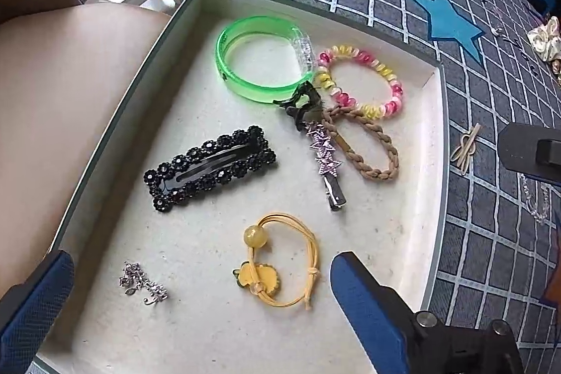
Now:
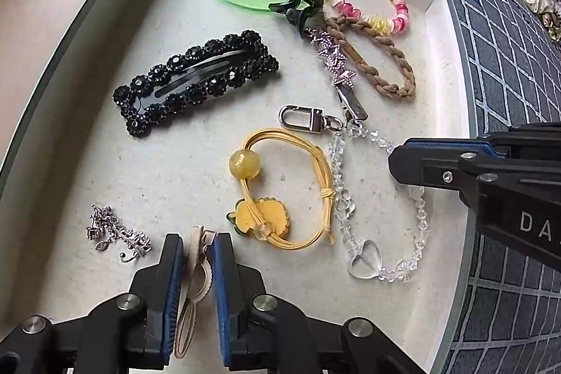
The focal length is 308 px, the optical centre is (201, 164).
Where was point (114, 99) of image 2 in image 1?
[144, 180]
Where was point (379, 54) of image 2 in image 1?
[368, 140]
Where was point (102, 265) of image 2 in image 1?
[128, 306]
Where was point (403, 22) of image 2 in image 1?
[395, 106]
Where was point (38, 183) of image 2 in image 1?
[83, 242]
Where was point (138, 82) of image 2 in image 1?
[163, 168]
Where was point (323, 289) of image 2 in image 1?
[297, 336]
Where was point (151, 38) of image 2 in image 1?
[175, 127]
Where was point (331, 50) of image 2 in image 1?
[322, 142]
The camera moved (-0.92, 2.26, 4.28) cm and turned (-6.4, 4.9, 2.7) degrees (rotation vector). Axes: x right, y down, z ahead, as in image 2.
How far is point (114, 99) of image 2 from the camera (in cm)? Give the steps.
Match in image 1: (144, 180)
Lens distortion: small
Corrected for the turn = (144, 180) rotated by (6.4, -4.9, -2.7) degrees = (116, 149)
Shift in y = 149 - 99 = 50 px
Pixels from centre = 149 - 164 = -15 px
Depth = (focal length · move down - pixels from centre · move ahead) / shift = (308 · 2.26 - (-15) · 4.28) / 50 = (696.08 - (-64.2)) / 50 = 760.28 / 50 = 15.2 cm
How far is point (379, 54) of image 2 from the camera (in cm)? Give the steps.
Match in image 1: (368, 140)
Lens distortion: too large to triangulate
Estimated depth ≈ 15.5 cm
